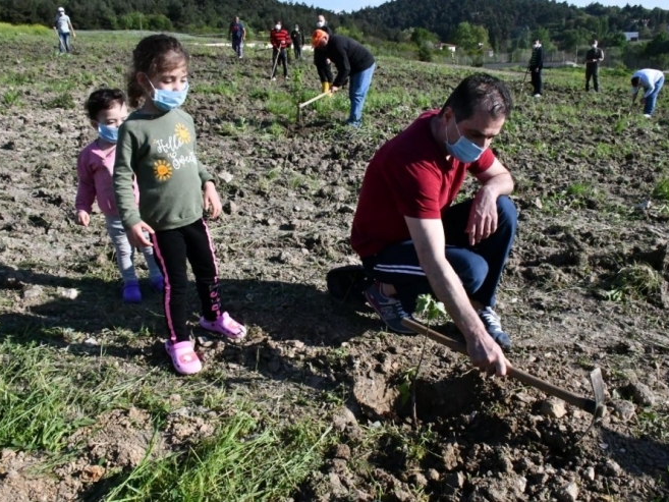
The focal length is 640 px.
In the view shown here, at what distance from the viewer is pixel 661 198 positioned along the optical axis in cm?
537

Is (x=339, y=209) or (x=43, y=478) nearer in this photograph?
(x=43, y=478)

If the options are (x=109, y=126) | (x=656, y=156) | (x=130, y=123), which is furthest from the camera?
(x=656, y=156)

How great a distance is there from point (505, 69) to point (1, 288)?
3102 centimetres

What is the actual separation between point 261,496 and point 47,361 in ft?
4.14

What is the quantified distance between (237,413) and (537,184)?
4106 mm

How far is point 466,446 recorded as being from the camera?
8.25 feet

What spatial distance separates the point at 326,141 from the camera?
7524 mm

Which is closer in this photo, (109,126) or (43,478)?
(43,478)

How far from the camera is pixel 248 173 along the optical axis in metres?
6.08

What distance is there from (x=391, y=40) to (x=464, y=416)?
78.5 meters

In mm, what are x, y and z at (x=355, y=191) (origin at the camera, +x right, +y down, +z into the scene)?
(190, -525, 5698)

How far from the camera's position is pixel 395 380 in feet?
9.46

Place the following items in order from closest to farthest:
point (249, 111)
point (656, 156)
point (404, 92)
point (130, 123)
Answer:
point (130, 123) < point (656, 156) < point (249, 111) < point (404, 92)

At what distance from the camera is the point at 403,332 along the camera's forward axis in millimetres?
3207

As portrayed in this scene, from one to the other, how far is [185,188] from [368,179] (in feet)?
2.75

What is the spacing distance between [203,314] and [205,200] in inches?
23.7

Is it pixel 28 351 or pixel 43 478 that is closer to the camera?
pixel 43 478

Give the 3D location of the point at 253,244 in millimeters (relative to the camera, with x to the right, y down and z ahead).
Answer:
(-559, -42, 4406)

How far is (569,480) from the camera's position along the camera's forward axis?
228 centimetres

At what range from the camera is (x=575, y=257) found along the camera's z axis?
4.00m

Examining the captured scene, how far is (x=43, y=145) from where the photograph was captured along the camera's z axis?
22.3 feet

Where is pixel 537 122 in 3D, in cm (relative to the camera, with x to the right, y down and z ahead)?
(288, -183, 911)
